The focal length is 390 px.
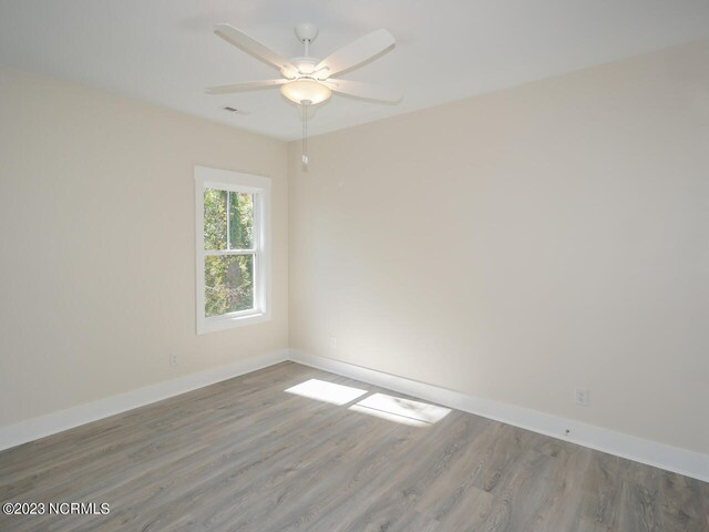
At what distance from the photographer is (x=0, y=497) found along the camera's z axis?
2238mm

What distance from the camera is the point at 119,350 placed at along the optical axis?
3.32 metres

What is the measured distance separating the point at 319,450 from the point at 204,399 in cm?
142

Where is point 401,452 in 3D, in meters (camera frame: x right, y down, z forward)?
(0.33, 1.30, 2.74)

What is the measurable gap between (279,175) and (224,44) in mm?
2284

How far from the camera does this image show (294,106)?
3.47m

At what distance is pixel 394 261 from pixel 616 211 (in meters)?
1.84

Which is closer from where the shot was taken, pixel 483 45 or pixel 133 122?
pixel 483 45

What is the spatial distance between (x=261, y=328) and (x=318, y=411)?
146cm

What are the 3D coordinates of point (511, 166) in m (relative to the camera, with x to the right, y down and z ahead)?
(1.23, -0.78, 3.08)

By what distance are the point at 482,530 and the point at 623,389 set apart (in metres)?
1.44

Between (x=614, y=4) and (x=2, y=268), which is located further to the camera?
(x=2, y=268)

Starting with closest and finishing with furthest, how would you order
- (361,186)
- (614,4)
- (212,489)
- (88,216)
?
1. (614,4)
2. (212,489)
3. (88,216)
4. (361,186)

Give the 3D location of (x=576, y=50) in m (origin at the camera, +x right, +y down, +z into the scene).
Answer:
(1.38, -1.34, 2.45)

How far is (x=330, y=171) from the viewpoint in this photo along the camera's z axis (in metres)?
4.29

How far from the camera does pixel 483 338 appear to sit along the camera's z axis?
3285mm

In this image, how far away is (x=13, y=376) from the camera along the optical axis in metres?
2.77

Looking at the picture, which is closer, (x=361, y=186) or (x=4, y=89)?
(x=4, y=89)

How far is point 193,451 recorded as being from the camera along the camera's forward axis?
108 inches

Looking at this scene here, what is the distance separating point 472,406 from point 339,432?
1.17 m

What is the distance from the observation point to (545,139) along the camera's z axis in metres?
2.92

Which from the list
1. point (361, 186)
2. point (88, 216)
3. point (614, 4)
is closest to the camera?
point (614, 4)

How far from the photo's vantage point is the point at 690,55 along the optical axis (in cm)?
239
